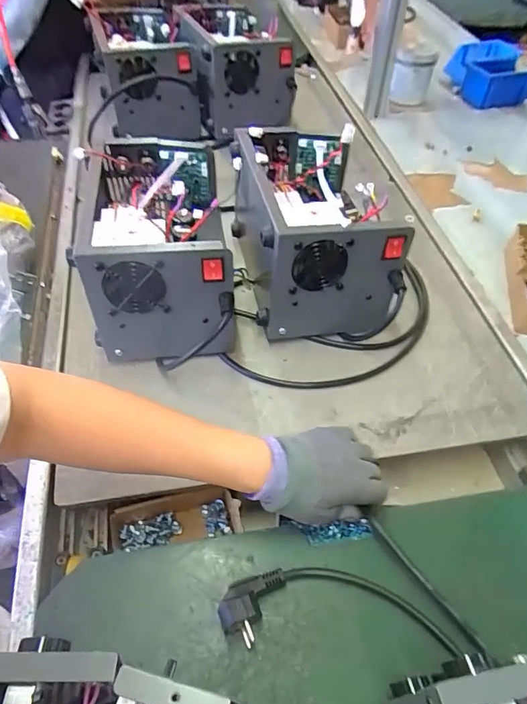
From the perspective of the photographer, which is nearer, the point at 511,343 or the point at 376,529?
the point at 376,529

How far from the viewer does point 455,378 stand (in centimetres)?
60.9

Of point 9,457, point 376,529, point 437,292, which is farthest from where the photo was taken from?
point 437,292

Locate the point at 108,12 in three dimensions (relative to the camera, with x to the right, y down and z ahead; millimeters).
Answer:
(-321, -691, 1072)

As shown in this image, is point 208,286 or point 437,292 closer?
point 208,286

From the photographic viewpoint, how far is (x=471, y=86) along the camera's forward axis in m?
1.215

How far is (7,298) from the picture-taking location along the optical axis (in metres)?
0.552

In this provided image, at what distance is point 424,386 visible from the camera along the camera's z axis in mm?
603

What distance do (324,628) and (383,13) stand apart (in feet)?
4.525

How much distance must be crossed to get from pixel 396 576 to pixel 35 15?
141.3 centimetres

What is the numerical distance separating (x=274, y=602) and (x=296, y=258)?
14.87 inches

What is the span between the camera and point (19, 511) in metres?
0.818

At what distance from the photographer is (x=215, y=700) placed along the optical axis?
22.6cm

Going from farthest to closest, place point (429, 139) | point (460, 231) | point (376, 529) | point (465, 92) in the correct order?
point (465, 92) → point (429, 139) → point (460, 231) → point (376, 529)

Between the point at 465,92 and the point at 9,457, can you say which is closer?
the point at 9,457

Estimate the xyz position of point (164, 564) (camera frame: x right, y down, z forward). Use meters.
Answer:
(-0.099, 0.212, 0.429)

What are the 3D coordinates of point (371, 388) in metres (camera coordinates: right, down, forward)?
(0.141, 0.052, 0.597)

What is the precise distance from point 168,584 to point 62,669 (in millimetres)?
186

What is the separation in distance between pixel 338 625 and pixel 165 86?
0.975m

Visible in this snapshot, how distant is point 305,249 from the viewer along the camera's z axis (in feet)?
1.819

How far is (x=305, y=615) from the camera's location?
396mm

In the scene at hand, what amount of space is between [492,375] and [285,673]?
452 millimetres

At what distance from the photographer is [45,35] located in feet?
4.212
